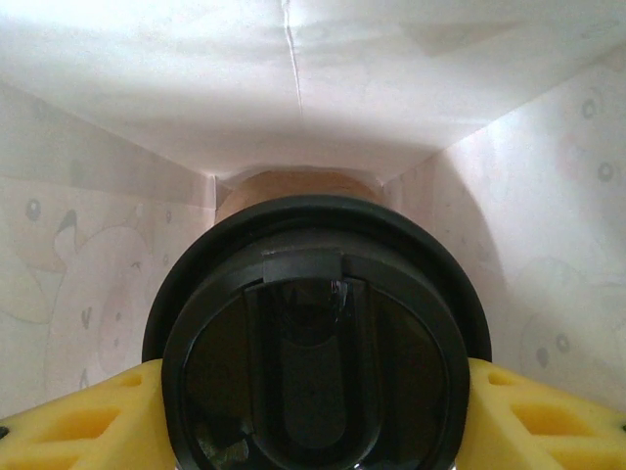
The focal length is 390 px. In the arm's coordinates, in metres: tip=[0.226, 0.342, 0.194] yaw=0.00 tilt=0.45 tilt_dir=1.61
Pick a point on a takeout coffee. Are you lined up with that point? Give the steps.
Takeout coffee: at (313, 362)
Where the gripper would land: (315, 384)
Error right in the picture ≈ 0.000 m
Error up in the picture ≈ 0.009 m
Picture right, in the arm's axes = (cos(yaw), sin(yaw)) = (cos(0.00), sin(0.00)) = (1.000, 0.000)
Picture up, in the arm's axes = (-sin(yaw), cos(yaw)) = (0.000, 1.000)
Move = error right × picture right + error up × picture up = 0.000 × (1.000, 0.000) + 0.009 × (0.000, 1.000) = (0.000, 0.009) m
Goal = tip + move = (0.226, 0.342) + (0.000, 0.009) = (0.226, 0.351) m
Distance to move = √(0.000² + 0.009²) = 0.009 m
Lined up (within 0.02 m)? 0.009 < 0.02, so yes
